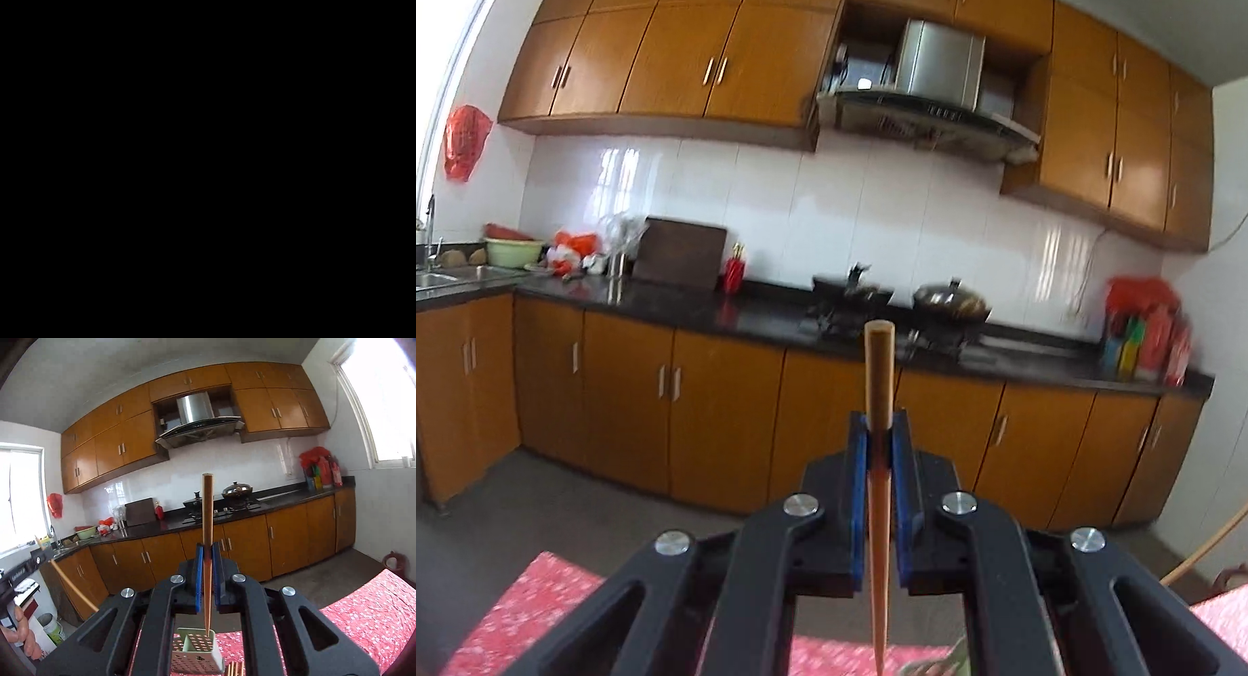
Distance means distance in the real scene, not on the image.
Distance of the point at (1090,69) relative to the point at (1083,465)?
About 1.75 meters.
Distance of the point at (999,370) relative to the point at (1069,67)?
About 1.37 meters.
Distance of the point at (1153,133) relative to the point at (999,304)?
About 1.20 meters.
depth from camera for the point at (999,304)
About 1.89 meters.
